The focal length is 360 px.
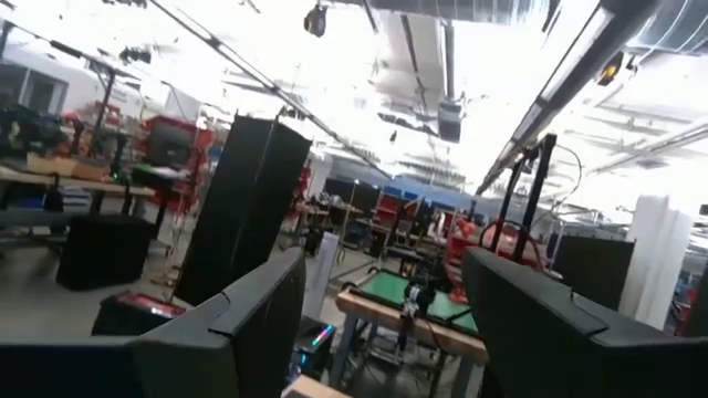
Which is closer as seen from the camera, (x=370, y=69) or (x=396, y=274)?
(x=396, y=274)

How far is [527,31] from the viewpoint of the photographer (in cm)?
234.6

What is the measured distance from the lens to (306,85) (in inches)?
221.36

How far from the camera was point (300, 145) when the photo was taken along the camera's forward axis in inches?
136.47

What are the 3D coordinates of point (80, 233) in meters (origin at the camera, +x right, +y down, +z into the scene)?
(-2.291, 0.265, 2.940)

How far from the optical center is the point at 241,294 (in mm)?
72

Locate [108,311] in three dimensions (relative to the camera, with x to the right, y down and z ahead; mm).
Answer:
(-1457, 644, 2088)

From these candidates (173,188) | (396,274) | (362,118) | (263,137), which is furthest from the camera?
(362,118)

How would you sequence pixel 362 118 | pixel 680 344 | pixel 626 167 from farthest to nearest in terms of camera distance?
pixel 362 118 > pixel 626 167 > pixel 680 344

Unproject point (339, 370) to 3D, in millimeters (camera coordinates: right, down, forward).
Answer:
(-86, 842, 1778)

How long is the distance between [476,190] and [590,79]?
10.831ft

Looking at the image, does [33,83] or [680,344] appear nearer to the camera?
[680,344]

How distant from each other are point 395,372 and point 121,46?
200.80 inches

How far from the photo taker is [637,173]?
4468mm

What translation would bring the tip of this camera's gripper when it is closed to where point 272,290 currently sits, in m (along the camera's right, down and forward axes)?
(-0.028, -0.001, -0.035)

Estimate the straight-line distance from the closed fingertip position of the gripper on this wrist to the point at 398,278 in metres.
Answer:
2.567

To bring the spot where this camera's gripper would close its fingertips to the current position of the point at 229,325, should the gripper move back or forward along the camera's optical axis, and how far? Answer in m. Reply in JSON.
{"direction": "back", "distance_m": 0.049}

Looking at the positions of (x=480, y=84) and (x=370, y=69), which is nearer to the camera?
(x=480, y=84)

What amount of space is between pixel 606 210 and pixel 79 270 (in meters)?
5.754

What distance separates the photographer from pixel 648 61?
297.1 cm

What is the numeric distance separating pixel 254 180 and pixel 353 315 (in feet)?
5.579

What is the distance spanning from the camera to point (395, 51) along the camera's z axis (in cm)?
407.2

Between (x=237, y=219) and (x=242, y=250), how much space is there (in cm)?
28.0

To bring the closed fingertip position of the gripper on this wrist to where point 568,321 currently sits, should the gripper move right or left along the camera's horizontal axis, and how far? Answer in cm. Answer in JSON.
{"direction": "right", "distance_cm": 2.8}

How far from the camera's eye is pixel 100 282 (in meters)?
3.081

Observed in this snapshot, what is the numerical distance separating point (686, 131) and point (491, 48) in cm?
235.8

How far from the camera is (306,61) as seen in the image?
198.08 inches
